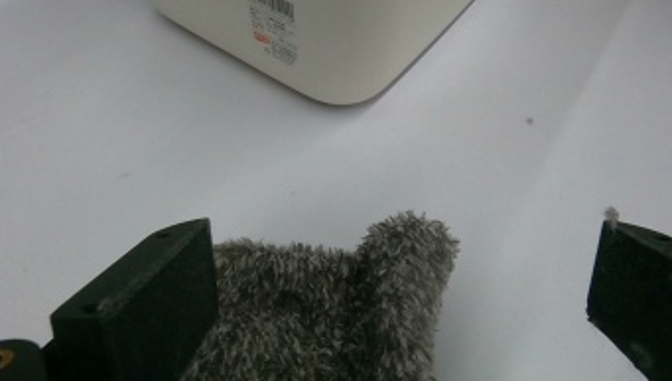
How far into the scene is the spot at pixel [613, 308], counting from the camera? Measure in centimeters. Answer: About 8.5 centimetres from the camera.
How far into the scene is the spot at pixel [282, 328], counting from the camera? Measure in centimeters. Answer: About 13.7 centimetres from the camera.
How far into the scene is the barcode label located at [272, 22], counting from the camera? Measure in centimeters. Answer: About 20.9 centimetres from the camera.
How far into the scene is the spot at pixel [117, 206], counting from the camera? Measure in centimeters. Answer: About 20.5 centimetres from the camera.
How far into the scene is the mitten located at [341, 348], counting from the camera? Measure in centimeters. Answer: About 13.7 centimetres from the camera.
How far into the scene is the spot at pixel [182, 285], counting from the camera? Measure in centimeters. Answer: About 8.2 centimetres from the camera.
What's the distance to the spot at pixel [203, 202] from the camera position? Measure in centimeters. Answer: 20.7 centimetres from the camera.
